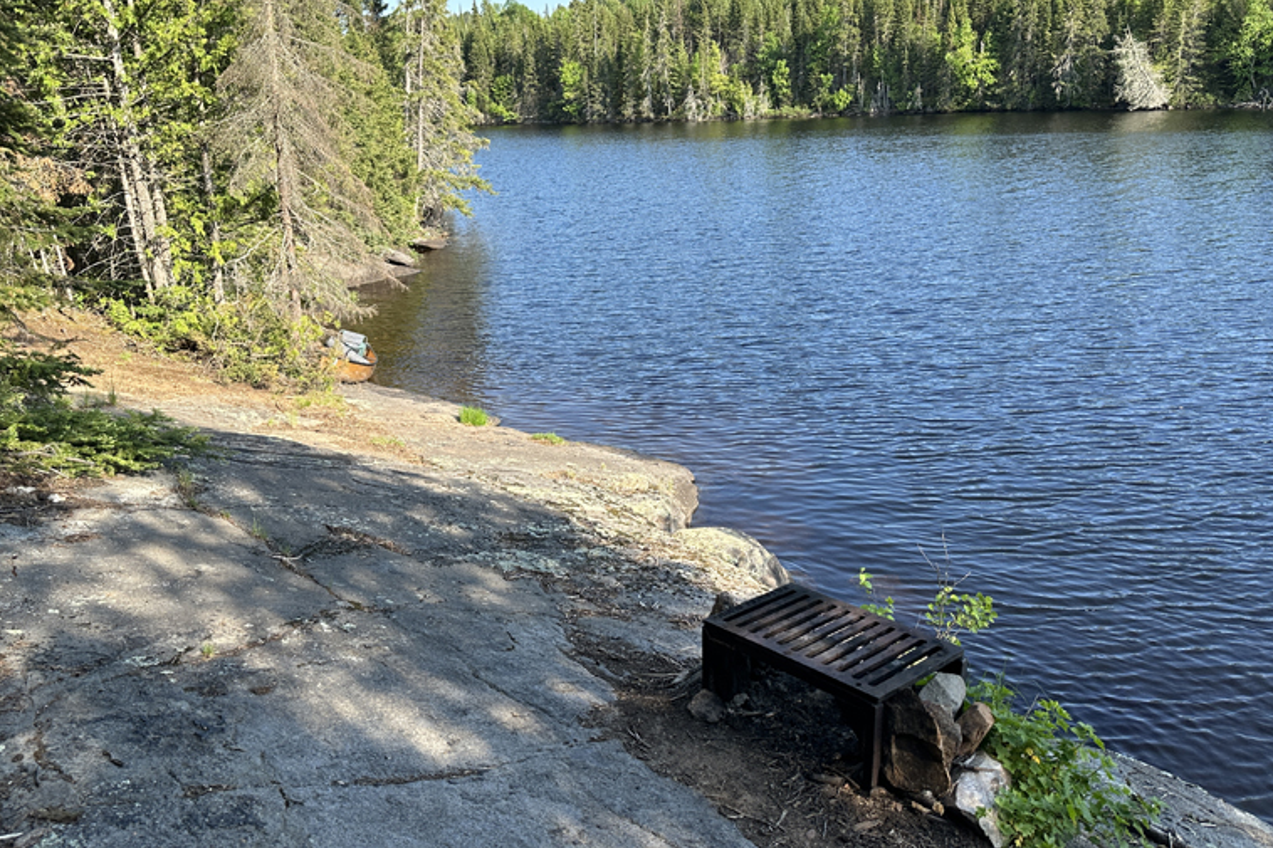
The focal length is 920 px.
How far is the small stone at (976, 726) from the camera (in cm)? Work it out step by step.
Opposite edges: (990, 709), (958, 756)
Real size ≈ 36.3 cm
Size in the image = √((990 - 958)² + (756 - 709)²) = 57 px
Depth = focal length × real size / size in the image = 920 × 36.3 / 57 = 585.9 cm
